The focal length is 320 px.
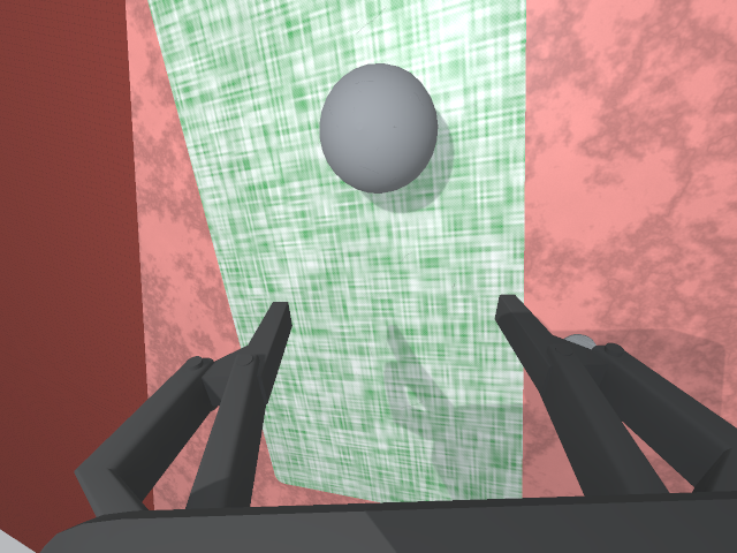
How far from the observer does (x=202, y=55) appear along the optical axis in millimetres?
234

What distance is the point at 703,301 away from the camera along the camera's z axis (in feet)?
0.62

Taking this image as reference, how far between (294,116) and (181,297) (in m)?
0.21

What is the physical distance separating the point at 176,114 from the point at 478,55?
228 millimetres

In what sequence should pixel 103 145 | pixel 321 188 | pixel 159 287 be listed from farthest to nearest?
pixel 103 145 → pixel 159 287 → pixel 321 188

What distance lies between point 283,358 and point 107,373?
2.27 metres

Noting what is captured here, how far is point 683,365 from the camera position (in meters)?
0.20

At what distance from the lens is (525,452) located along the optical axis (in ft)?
0.84

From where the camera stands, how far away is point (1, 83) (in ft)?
4.82

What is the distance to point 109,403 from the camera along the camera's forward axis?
2.02m

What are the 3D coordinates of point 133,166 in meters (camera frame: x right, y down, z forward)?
(-1.026, -0.479, 1.393)

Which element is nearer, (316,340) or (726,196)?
(726,196)

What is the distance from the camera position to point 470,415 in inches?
10.25

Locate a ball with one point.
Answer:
(378,128)

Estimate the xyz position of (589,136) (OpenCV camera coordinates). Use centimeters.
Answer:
(12.6, -8.0, 18.2)

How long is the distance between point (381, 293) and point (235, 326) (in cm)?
15.3

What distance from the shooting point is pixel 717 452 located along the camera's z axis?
71mm

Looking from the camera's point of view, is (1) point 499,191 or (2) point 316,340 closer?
(1) point 499,191
